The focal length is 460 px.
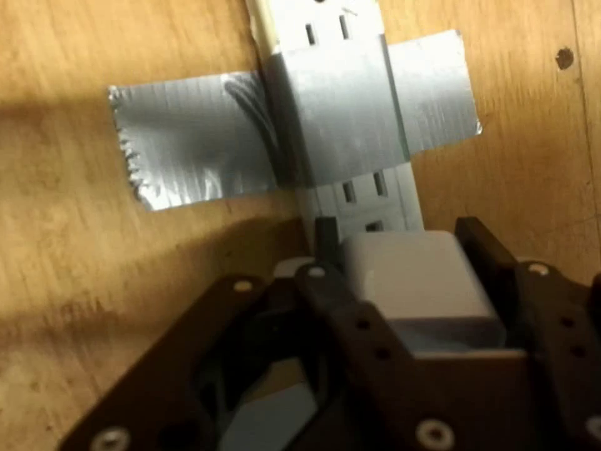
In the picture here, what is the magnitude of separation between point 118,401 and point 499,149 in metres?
0.197

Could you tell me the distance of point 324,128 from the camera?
6.65 inches

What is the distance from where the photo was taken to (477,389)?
8.4 cm

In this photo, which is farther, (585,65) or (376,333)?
(585,65)

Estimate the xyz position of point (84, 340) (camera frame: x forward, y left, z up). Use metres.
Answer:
(0.188, 0.085, -0.046)

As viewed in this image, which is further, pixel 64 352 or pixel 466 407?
pixel 64 352

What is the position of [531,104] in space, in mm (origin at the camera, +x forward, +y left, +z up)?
(217, -112, 59)

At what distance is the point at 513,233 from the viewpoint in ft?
0.731

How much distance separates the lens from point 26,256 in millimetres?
180

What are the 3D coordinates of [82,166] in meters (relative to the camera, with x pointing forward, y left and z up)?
(0.181, 0.083, 0.023)

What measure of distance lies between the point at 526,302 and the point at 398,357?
0.133 ft

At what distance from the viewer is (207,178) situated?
7.47 inches

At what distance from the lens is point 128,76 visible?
180 mm

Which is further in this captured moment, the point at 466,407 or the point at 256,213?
the point at 256,213

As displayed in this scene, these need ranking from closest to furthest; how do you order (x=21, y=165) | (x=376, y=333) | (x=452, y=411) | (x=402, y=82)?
1. (x=452, y=411)
2. (x=376, y=333)
3. (x=21, y=165)
4. (x=402, y=82)

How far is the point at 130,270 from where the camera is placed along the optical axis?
188 mm

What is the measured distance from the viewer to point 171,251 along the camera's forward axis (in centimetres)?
19.1

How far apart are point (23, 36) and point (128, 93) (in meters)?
0.039

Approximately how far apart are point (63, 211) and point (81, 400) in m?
0.076

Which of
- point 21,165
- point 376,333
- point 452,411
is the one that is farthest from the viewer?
point 21,165

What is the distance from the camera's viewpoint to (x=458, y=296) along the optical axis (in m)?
0.132

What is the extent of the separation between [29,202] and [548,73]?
0.766 feet

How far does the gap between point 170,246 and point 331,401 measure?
123 millimetres
